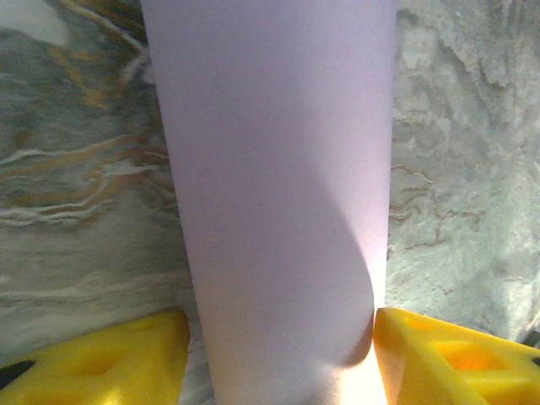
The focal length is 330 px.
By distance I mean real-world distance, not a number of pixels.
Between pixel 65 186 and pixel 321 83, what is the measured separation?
5.6cm

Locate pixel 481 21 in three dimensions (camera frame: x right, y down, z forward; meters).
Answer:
(0.098, -0.085, 0.154)

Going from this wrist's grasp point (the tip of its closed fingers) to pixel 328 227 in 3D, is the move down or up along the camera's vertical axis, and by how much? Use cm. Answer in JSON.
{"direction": "up", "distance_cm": 3.0}

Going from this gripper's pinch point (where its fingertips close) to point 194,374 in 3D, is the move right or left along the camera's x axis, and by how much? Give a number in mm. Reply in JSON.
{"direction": "left", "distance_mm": 26}

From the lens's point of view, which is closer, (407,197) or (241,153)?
(241,153)

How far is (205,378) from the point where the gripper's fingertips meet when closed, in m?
0.033

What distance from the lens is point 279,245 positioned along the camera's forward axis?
0.228 feet

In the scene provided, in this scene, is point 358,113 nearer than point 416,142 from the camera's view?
Yes

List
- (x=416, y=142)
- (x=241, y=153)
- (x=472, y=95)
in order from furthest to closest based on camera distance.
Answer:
(x=472, y=95), (x=416, y=142), (x=241, y=153)

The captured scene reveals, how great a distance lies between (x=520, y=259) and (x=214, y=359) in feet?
1.019

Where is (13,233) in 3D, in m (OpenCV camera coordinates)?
(-0.052, 0.006, 0.065)

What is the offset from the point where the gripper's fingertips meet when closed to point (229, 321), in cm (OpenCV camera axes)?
(-1.2, -0.7, -1.4)

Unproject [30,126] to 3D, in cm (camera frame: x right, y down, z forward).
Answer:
(-4.7, -1.5, 6.3)

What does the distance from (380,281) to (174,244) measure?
5.6 centimetres

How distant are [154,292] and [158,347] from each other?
0.055 ft

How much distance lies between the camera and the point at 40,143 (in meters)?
0.064

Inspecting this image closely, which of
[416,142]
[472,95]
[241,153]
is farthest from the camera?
[472,95]

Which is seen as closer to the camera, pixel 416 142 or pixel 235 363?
pixel 235 363

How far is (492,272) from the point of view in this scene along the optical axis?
0.253m

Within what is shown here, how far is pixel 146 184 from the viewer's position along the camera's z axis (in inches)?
3.09

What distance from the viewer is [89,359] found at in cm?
7.1

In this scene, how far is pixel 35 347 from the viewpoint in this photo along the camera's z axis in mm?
72

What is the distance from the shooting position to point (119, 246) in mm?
78

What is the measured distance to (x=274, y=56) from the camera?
57mm

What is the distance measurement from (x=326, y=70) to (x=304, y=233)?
3.2 cm

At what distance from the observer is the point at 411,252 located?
0.545 ft
